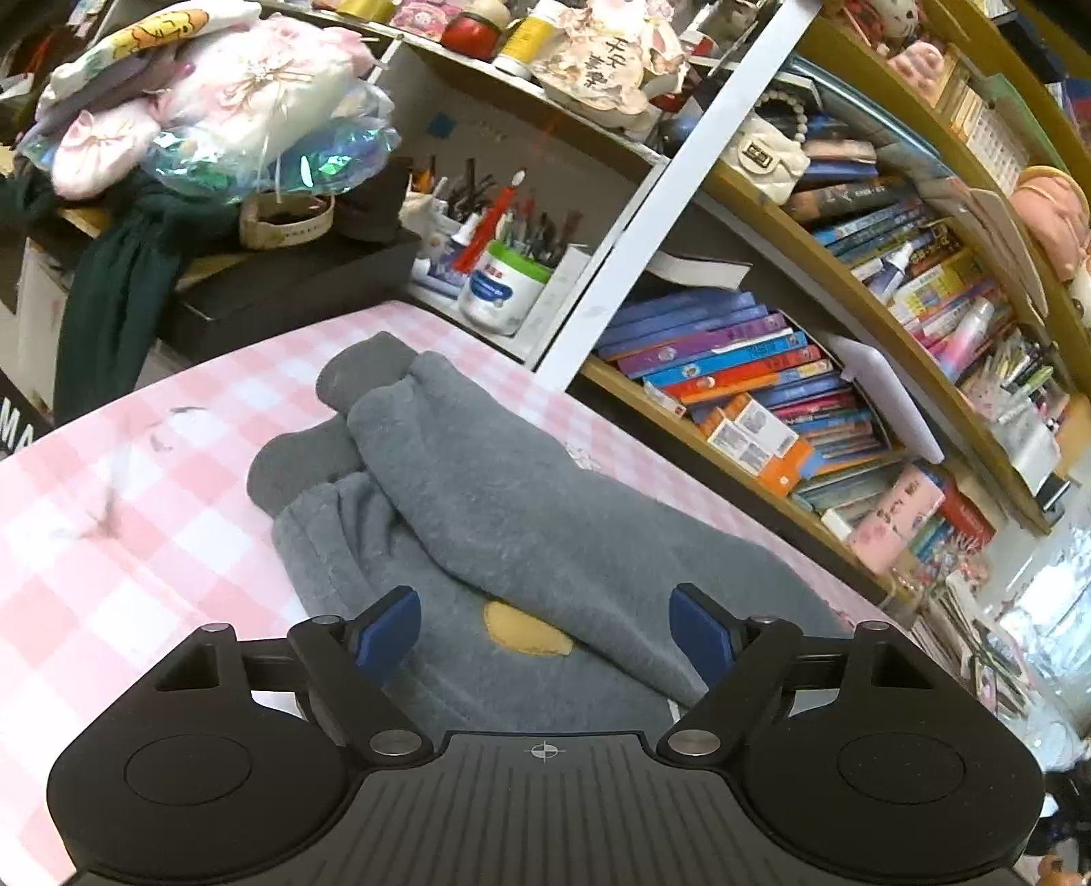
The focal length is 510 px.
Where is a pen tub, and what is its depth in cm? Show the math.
Position in the image: (505, 284)
Edges: (479, 326), (522, 255)
Apparent span = √((522 - 479)² + (326 - 255)²) = 83 px
Actual span ≈ 10.3 cm
Depth = focal length · actual span / apparent span = 510 · 10.3 / 83 = 63.3 cm
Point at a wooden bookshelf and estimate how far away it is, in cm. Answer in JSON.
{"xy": [725, 186], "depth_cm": 50.0}
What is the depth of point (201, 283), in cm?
28.1
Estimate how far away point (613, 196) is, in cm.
74.3
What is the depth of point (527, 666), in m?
0.19
